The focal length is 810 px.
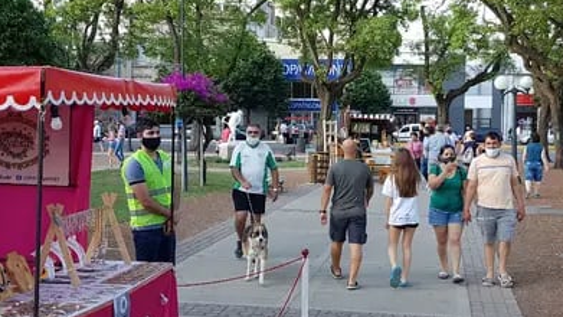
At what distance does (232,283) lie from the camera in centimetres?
972

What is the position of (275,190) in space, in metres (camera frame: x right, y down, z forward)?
(-0.07, 0.41, 10.24)

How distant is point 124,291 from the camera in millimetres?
5032

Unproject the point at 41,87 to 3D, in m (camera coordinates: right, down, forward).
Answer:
(-1.16, -0.34, 3.87)

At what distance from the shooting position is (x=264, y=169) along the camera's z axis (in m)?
10.3

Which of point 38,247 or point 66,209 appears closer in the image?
point 38,247

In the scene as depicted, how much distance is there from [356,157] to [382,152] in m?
17.0

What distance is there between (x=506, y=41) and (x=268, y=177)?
62.2 ft

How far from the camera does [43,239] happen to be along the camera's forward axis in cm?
550

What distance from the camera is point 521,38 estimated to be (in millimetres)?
26366

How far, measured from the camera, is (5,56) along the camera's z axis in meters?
11.3

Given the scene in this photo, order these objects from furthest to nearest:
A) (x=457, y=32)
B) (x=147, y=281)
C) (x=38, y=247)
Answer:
(x=457, y=32) > (x=147, y=281) > (x=38, y=247)

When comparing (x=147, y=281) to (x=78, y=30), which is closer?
(x=147, y=281)

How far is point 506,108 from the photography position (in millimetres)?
67655

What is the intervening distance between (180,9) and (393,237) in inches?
898

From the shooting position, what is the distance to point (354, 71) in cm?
3638

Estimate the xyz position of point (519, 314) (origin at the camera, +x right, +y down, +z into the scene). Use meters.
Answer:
(2.42, 1.59, 8.33)

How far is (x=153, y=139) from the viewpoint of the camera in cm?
705

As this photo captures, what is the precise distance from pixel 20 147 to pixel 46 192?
1.42 feet

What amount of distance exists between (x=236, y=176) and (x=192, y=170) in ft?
58.7

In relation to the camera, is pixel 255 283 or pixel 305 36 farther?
pixel 305 36

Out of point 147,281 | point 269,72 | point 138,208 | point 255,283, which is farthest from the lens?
point 269,72

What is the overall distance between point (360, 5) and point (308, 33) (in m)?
2.83
